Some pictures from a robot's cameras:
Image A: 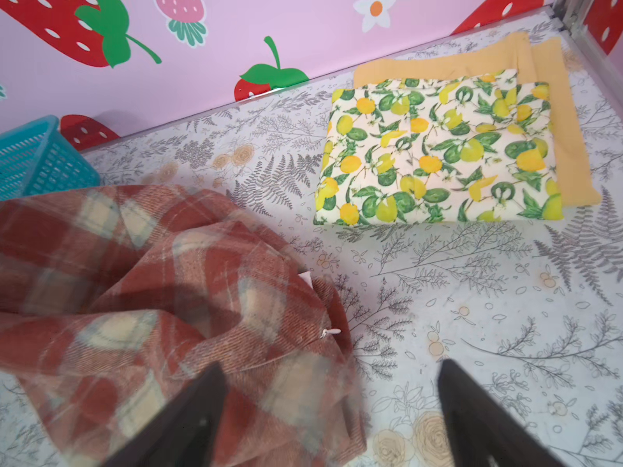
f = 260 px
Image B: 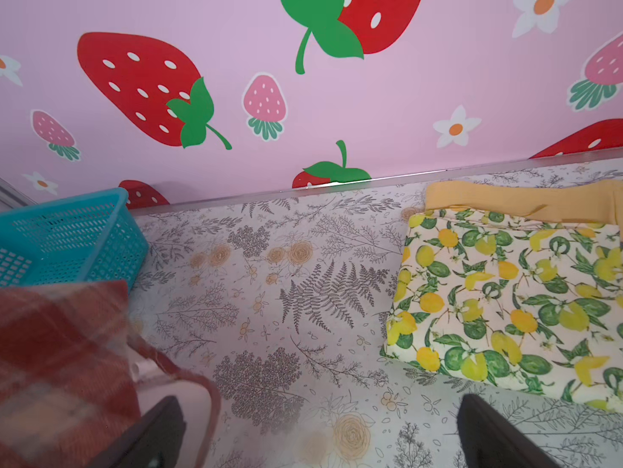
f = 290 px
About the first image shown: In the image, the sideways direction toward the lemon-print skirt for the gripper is right.
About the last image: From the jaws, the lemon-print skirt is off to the right as seen in the photo.
